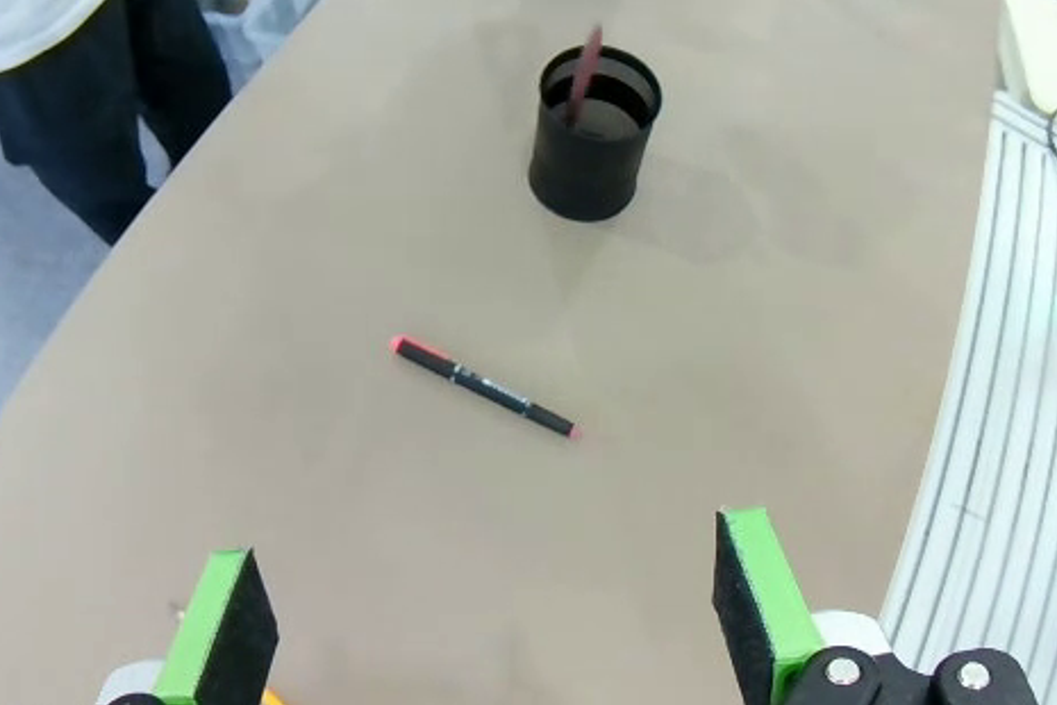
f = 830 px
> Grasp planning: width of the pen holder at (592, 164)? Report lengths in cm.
7.5 cm
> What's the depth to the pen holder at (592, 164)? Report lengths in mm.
544 mm
